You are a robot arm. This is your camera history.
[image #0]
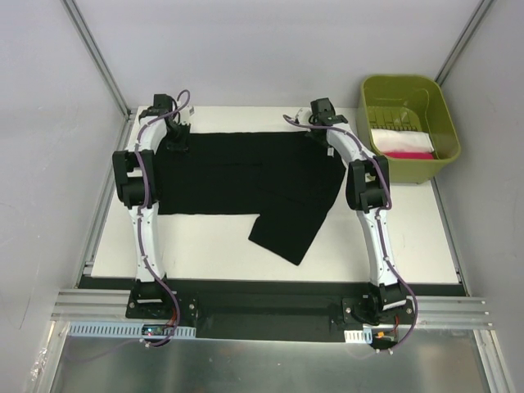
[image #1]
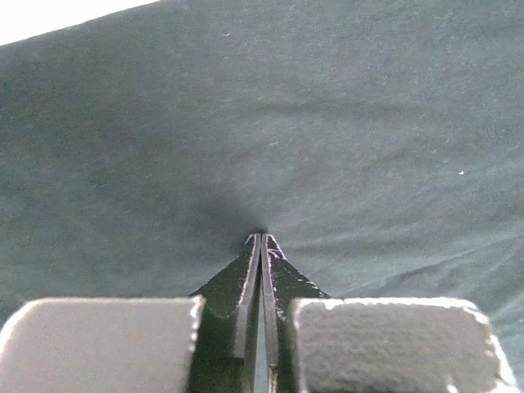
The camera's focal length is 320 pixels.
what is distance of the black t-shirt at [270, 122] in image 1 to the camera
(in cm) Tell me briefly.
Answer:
It's roughly 12.7 cm from the lens.
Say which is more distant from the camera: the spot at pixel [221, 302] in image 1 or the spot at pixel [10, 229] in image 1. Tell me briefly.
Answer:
The spot at pixel [10, 229] in image 1, by depth.
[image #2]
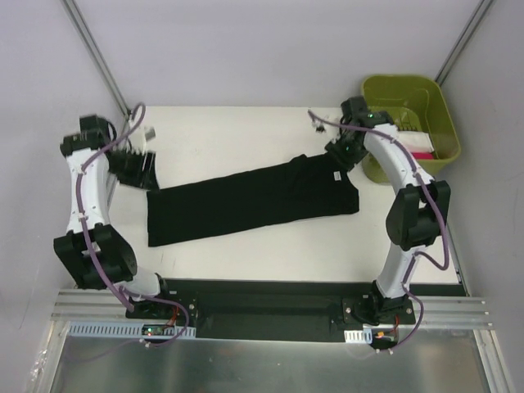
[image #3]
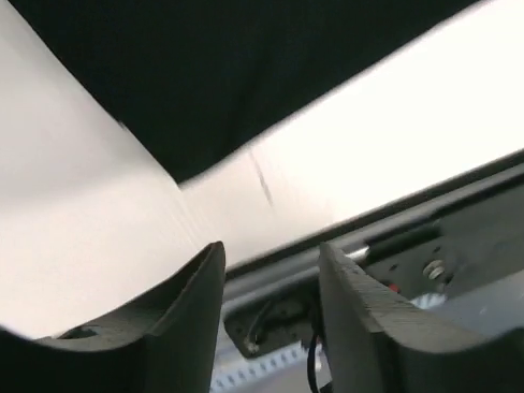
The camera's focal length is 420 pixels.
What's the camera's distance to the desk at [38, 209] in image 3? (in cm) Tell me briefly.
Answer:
Its depth is about 25.3 cm.
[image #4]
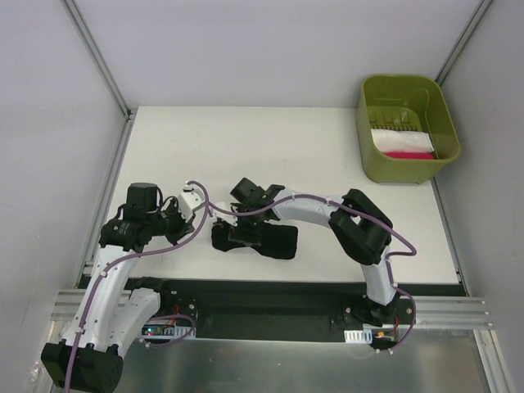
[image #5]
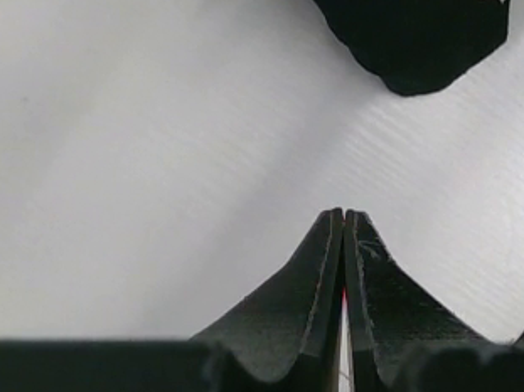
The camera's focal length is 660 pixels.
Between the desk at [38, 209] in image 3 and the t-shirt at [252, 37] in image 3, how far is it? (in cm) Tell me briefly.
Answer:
~16.0 cm
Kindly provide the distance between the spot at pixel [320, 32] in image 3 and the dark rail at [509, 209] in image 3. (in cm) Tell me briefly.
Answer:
Roughly 24.7 cm in a straight line.
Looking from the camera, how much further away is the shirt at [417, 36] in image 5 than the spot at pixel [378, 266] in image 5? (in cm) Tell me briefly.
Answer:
Around 14.0 cm deeper.
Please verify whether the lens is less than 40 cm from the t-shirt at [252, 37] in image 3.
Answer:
Yes.
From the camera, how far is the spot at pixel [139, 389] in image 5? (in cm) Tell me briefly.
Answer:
3.4 cm or so.
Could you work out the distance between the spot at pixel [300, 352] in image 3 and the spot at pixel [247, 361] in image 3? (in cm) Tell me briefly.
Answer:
My estimate is 5.6 cm.
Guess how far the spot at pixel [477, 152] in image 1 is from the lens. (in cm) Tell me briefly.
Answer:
14.8 cm or so.
